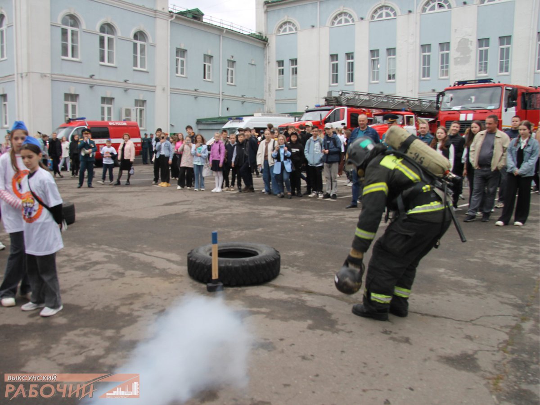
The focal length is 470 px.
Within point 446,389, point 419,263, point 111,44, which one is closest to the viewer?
point 446,389

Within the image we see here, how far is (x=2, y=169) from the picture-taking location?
4602 millimetres

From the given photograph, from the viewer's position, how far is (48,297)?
448 cm

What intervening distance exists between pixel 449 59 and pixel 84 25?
24798 mm

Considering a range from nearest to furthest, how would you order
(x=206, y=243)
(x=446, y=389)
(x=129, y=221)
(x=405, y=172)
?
(x=446, y=389) → (x=405, y=172) → (x=206, y=243) → (x=129, y=221)

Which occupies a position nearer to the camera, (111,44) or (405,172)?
(405,172)

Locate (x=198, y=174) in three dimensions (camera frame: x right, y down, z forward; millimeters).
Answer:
(-2164, -840, 14406)

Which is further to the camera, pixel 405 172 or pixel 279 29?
pixel 279 29

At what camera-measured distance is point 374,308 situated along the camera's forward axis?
4324 mm

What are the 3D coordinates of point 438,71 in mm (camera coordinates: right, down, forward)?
(12367, -9619, 34938)

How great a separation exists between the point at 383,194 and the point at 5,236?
6803 mm

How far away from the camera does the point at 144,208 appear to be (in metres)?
10.9

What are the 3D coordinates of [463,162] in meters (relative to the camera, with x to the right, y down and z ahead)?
(3.99, -0.82, 9.79)

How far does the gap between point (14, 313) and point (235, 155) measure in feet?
32.7

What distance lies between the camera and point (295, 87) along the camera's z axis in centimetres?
4119

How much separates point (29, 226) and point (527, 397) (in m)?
4.21

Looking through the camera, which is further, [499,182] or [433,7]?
[433,7]

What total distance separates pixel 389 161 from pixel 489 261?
3307 millimetres

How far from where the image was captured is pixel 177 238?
783cm

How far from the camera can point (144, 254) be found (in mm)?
6762

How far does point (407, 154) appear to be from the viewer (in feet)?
13.5

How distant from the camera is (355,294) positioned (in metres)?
5.06

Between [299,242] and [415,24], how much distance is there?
32.4 meters
